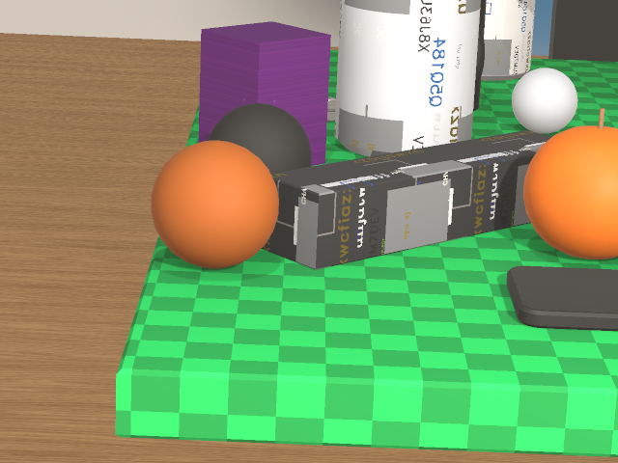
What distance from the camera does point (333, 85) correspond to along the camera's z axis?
1284 millimetres

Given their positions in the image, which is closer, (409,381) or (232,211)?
(409,381)

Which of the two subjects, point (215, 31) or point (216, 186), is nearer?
point (216, 186)

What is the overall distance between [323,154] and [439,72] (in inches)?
3.33

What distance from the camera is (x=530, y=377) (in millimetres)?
726

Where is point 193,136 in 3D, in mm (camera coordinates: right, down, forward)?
(-72, -60, 1112)

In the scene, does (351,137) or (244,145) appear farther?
(351,137)

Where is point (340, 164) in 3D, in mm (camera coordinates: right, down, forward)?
(16, -34, 900)

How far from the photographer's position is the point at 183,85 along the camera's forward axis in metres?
4.758

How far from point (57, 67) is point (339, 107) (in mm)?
3924

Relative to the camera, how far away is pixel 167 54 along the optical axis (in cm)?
517.3

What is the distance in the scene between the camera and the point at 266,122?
0.928 meters

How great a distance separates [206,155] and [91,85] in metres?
3.934

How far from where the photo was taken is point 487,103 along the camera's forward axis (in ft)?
4.083

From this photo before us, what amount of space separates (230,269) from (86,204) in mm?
2761

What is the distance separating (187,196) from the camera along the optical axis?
0.818 meters

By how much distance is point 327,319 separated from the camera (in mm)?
785
